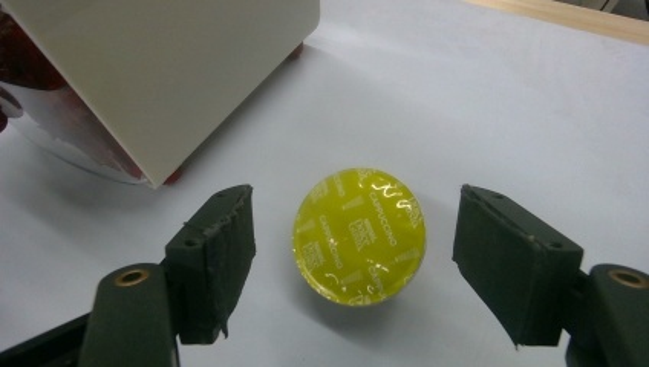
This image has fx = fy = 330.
The yellow foil lid at (358, 230) is roughly 5 centimetres across.
